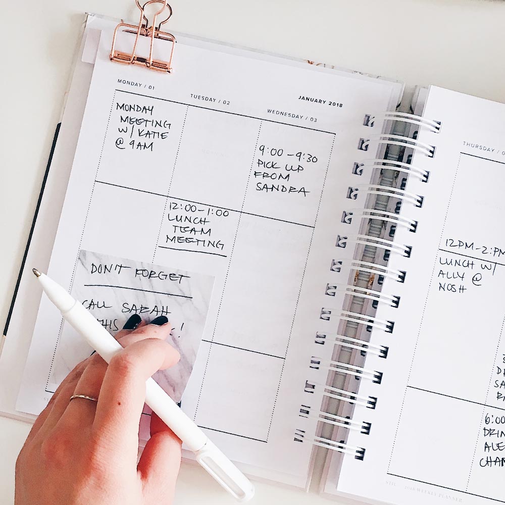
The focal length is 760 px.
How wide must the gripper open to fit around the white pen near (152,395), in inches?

0.4

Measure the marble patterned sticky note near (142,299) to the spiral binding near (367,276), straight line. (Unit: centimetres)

11.9

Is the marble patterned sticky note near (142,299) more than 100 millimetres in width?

no

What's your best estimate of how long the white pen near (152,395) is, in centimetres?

15.3

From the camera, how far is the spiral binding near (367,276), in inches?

15.6

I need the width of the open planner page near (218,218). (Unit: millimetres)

147

